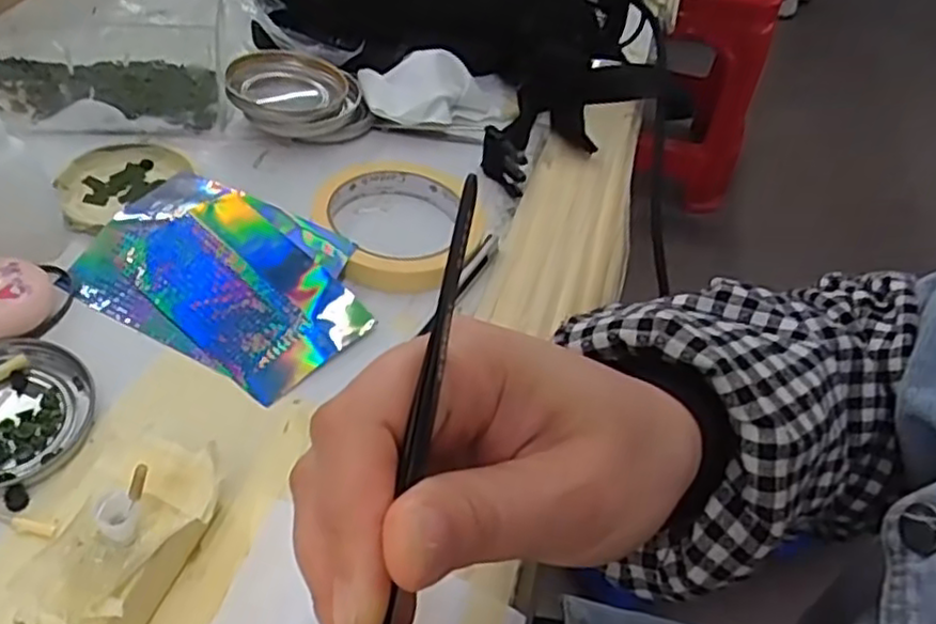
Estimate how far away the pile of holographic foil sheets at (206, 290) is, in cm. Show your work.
Opposite edges: (115, 214), (349, 345)
Actual size ≈ 14.0 cm
Apparent size = √((349 − 115)² + (345 − 214)²) = 268 px
Focal length ≈ 740 px
Distance = focal length × actual size ÷ apparent size = 740 × 14.0 ÷ 268 = 38.7 cm
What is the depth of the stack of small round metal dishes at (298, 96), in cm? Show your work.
Opposite edges: (224, 87), (367, 108)
Actual size ≈ 9.6 cm
Apparent size = √((367 − 224)² + (108 − 87)²) = 145 px
Distance = focal length × actual size ÷ apparent size = 740 × 9.6 ÷ 145 = 49.0 cm
